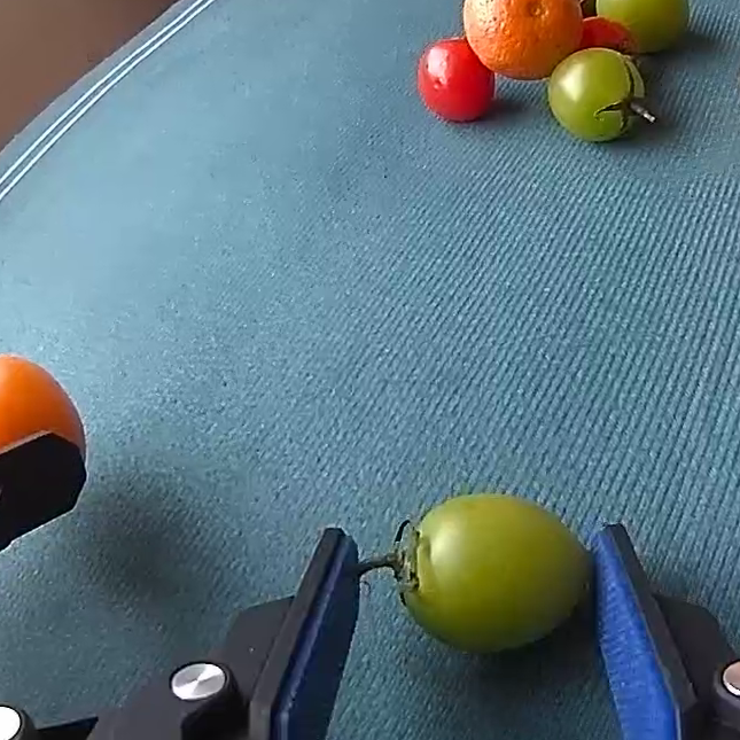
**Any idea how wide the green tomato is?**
Approx. 29 mm.

